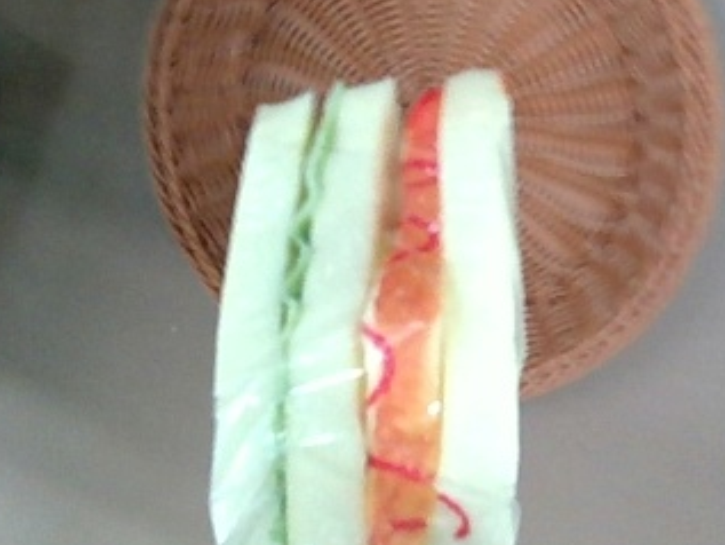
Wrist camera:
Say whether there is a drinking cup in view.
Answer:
No, there is no drinking cup in view.
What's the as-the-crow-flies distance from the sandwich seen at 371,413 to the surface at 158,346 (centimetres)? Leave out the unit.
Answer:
46.7
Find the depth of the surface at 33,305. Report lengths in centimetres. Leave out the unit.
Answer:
59.5
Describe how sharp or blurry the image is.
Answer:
The image is somewhat soft and blurry, with little fine detail.
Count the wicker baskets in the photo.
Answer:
There is one wicker basket.
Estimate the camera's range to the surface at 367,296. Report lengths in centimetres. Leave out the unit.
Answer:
13.9
